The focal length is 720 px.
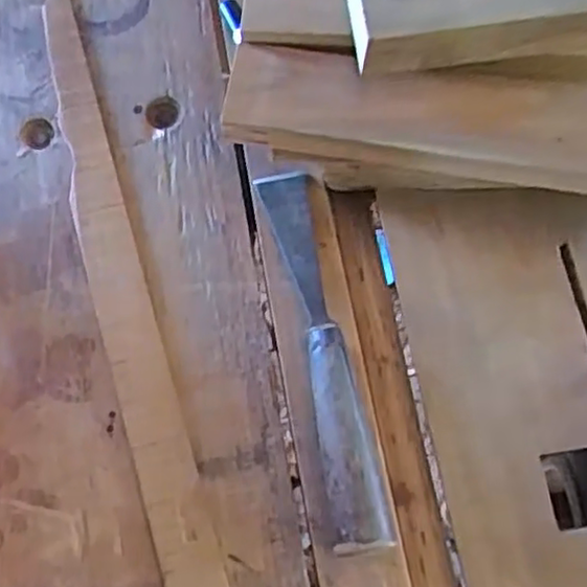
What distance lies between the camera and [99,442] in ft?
1.481

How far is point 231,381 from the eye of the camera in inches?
18.44

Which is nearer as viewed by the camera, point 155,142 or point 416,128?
point 416,128

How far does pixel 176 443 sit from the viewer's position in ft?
1.488

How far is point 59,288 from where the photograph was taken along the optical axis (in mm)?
484

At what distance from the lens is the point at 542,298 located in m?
0.495

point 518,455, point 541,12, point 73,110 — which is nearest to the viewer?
point 541,12

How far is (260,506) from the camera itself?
446 millimetres

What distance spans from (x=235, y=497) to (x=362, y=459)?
8.5 centimetres

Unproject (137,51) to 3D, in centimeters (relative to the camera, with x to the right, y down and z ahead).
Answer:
(-12.0, -18.6, 54.2)

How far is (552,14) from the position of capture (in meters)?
0.425

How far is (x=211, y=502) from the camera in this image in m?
0.444

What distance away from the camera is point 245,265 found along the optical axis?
49.6 centimetres

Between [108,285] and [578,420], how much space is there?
321 millimetres

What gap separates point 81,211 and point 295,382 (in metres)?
0.194

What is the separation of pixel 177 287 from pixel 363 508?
0.188 meters

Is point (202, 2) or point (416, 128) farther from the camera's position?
point (202, 2)

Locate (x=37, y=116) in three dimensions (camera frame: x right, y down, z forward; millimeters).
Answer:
(-193, -133, 524)

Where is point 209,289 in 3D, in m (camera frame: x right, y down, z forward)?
(-0.057, -0.003, 0.486)

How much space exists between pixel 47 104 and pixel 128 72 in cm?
6.6

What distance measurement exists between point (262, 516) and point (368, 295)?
16.7cm

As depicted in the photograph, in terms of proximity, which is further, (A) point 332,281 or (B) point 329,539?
(A) point 332,281

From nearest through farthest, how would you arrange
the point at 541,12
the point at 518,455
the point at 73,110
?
the point at 541,12
the point at 518,455
the point at 73,110
